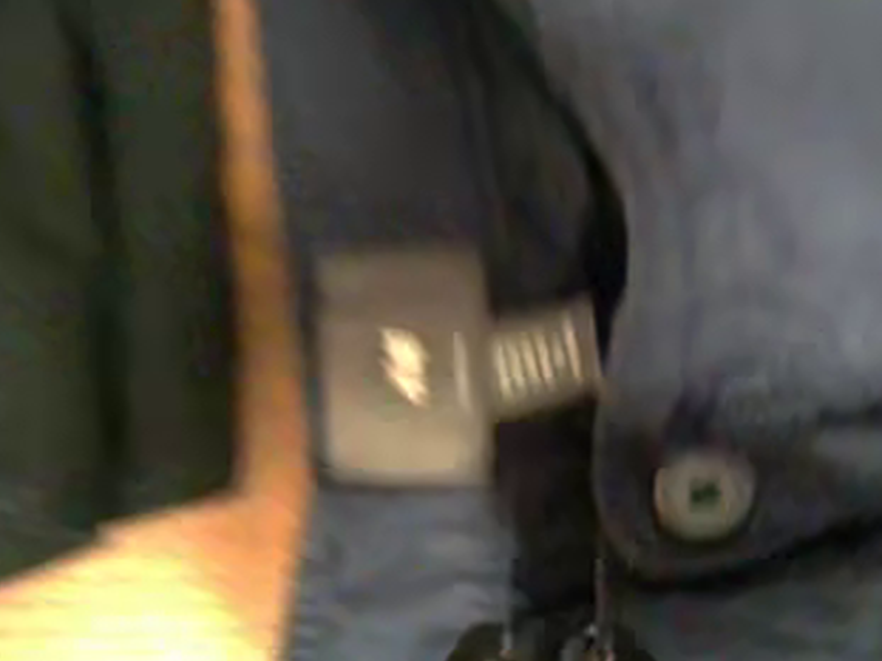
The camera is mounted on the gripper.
Prompt: What's the camera depth reading for the button located at [704, 480]? A rough figure will do. Answer in a sentence.
Response: The range from the camera to the button located at [704, 480] is 167 mm.

Prompt: For a two-finger grasp, how wide is the button located at [704, 480]? A rough figure will do. Answer in a sentence.
Response: A grasp on the button located at [704, 480] requires a jaw opening of about 18 mm.

